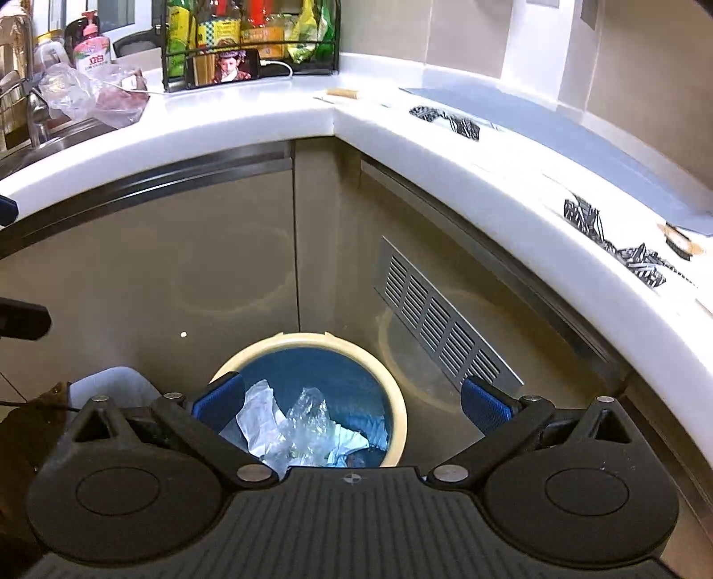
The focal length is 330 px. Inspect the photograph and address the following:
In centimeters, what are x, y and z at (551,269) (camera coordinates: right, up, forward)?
(12.1, 1.7, 17.8)

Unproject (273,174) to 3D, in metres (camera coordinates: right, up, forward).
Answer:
(-0.100, 0.151, 0.378)

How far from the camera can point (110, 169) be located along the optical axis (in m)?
0.26

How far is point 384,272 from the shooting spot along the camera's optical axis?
40.8 cm

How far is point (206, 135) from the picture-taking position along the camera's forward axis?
0.973 ft

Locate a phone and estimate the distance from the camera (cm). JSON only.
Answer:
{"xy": [235, 67], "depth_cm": 54.8}

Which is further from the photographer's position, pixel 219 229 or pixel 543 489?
pixel 219 229

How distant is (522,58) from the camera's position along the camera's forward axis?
48.8 centimetres

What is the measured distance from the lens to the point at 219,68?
1.747ft

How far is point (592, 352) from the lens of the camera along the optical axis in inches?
7.03

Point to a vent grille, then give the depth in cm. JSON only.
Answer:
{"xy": [441, 325], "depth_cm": 33.3}

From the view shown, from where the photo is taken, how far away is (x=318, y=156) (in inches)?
15.49

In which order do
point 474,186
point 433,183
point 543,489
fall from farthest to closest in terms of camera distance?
1. point 433,183
2. point 474,186
3. point 543,489

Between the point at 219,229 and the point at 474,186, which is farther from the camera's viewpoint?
the point at 219,229

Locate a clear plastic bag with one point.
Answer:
[85, 94]

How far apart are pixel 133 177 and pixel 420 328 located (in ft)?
1.20

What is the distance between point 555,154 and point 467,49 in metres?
0.39

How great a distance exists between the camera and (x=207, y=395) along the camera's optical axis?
0.333 ft

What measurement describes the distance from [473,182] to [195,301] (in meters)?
0.39

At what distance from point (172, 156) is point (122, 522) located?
0.35 metres
